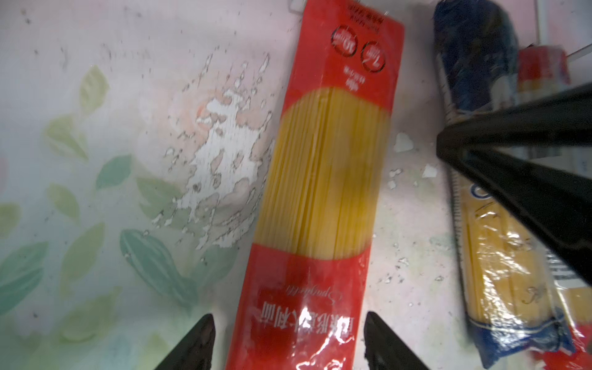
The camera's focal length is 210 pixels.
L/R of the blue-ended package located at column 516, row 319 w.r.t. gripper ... Right
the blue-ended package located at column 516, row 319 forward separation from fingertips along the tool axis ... 41 mm
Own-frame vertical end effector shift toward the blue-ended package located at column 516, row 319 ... Down
